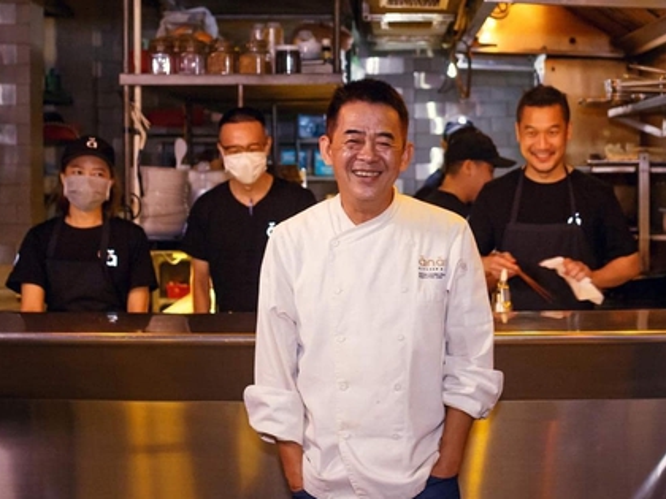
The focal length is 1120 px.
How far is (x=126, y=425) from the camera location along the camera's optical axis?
9.25 feet

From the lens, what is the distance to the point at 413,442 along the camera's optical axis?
6.86 feet

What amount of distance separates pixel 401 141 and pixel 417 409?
1.65ft

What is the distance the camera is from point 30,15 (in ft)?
23.1

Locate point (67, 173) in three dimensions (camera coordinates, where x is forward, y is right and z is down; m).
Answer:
(3.61, -0.86, -0.25)

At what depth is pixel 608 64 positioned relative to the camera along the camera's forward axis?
22.4 ft

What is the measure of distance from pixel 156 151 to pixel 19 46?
1582 millimetres

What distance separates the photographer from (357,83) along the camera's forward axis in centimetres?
211

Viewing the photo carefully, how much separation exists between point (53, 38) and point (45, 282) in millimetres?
5113

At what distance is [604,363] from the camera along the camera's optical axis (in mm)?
2720

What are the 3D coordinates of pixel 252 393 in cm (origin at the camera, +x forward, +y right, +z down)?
(215, -15, 28)

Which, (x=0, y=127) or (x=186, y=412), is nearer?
(x=186, y=412)

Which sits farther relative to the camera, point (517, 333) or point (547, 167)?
point (547, 167)

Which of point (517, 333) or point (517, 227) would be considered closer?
point (517, 333)

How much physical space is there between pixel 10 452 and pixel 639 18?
14.5ft

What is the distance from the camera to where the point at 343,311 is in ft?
6.84

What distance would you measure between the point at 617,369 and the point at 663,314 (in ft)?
1.13

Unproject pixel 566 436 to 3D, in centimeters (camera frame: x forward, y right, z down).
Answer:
(278, 58, 47)

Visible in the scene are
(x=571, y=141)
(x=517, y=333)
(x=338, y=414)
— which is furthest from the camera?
(x=571, y=141)

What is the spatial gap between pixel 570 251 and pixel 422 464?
1.61 meters

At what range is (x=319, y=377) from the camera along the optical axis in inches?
83.2

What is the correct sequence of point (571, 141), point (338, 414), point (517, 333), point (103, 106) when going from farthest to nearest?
point (103, 106) → point (571, 141) → point (517, 333) → point (338, 414)

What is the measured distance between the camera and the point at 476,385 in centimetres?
213
